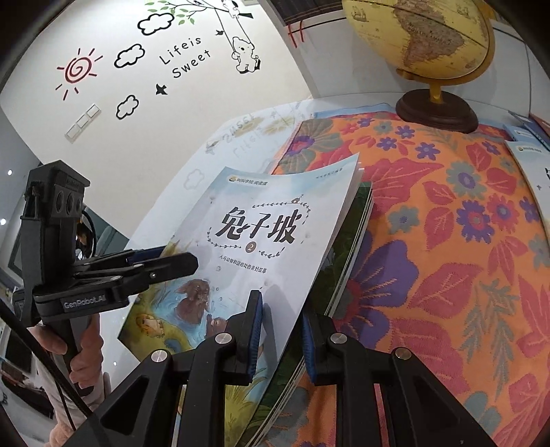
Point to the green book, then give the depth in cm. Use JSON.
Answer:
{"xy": [347, 261], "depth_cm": 14.0}

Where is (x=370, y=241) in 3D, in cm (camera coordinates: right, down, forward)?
(7.2, -0.1, 15.5)

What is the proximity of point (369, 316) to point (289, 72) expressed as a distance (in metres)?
2.58

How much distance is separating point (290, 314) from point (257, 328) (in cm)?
2.5

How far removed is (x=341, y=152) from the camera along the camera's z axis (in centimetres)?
22.4

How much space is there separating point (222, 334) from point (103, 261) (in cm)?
16.6

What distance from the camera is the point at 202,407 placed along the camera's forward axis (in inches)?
1.69

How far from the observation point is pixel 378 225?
158 mm

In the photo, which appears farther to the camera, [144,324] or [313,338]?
[144,324]

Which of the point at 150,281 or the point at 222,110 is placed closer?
the point at 150,281

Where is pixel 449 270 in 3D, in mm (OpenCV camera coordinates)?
(121, 19, 112)

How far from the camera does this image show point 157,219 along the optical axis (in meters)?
0.41

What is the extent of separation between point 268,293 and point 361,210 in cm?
9.1

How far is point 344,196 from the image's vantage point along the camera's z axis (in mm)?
131

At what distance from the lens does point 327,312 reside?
5.08 inches

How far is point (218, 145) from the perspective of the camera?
47.2 cm

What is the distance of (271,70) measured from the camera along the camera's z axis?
5.260 feet

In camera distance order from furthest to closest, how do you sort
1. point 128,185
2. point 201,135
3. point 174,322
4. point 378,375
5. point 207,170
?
point 201,135 → point 128,185 → point 207,170 → point 174,322 → point 378,375
